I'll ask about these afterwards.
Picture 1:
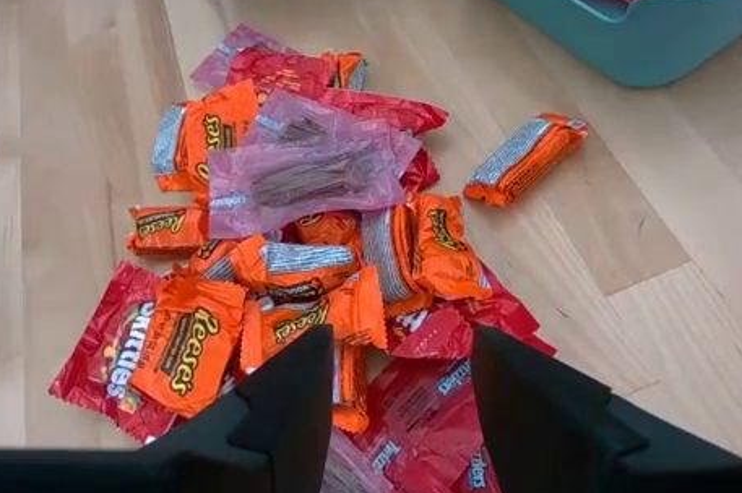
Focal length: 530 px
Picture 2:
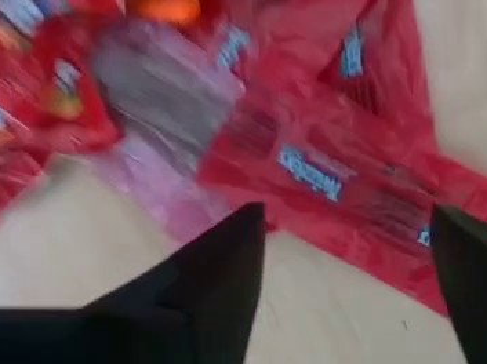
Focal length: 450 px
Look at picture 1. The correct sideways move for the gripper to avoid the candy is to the left.
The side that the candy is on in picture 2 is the right.
